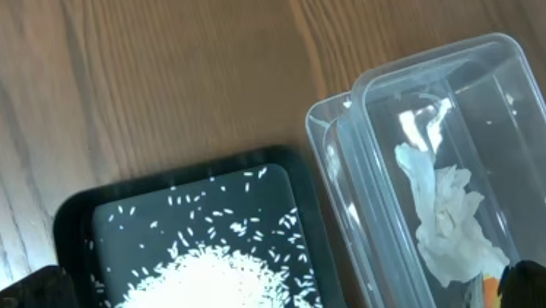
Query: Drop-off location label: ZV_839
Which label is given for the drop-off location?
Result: The drop-off location label is ZV_839.
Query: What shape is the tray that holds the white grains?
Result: The tray is rectangular with rounded corners.
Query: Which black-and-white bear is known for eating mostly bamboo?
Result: The giant panda
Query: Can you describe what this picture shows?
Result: A black tray holding scattered white grains sits on a brown wooden surface beside clear plastic containers with a crumpled white tissue-like item inside, and dark gripper tips show at the edges.
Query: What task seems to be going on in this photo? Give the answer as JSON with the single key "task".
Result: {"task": "handling or transferring small white grains between a tray and a clear plastic container"}
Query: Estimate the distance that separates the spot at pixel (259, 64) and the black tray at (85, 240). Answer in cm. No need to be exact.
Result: 20
